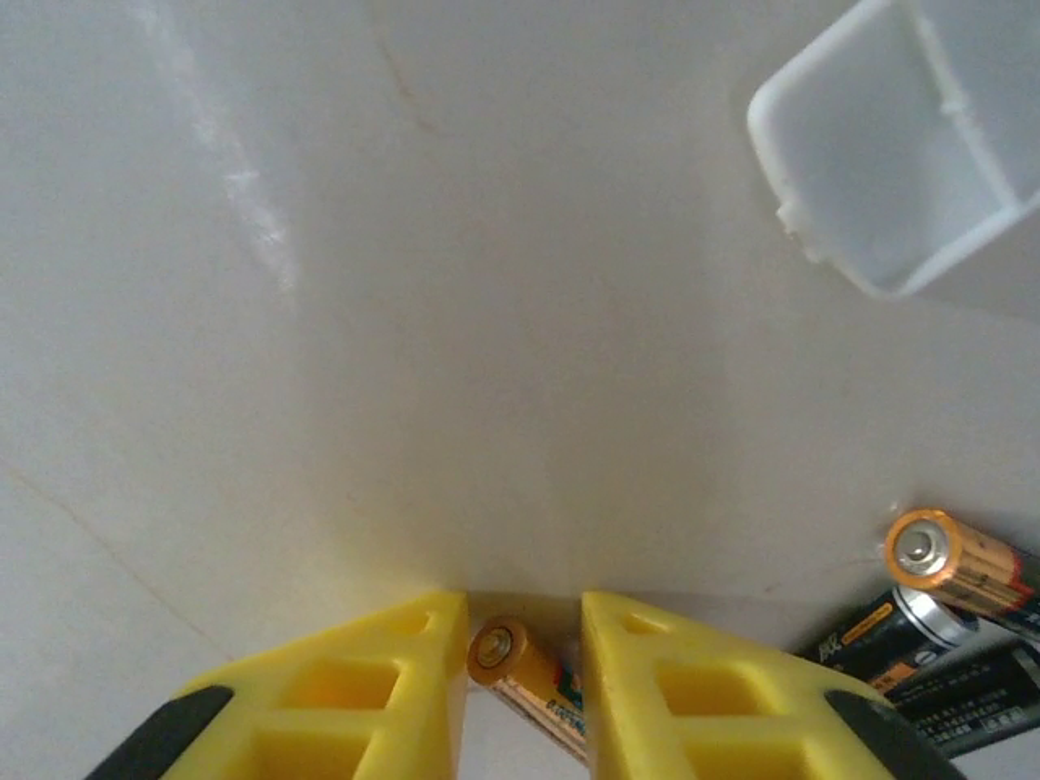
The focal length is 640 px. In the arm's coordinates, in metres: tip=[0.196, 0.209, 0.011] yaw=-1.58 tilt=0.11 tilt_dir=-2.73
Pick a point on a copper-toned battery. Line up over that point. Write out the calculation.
Copper-toned battery: pixel (507, 662)
Spot straight below the gripper: (525, 618)
Error right in the image ~ -0.003 m
Error up in the image ~ 0.000 m
Image right, in the arm's axes = (cos(yaw), sin(yaw)) = (cos(-1.58), sin(-1.58)) = (-0.009, -1.000)
Image up, in the arm's axes = (-sin(yaw), cos(yaw)) = (1.000, -0.009)
Move = error right * image right + error up * image up = -0.003 * (-0.009, -1.000) + 0.000 * (1.000, -0.009) = (0.000, 0.003) m
New position = tip + move = (0.196, 0.209) + (0.000, 0.003) = (0.196, 0.212) m
Distance to move = sqrt(0.000**2 + 0.003**2) = 0.003 m
Lined up before the move (within 0.02 m)? 0.003 < 0.02, so yes
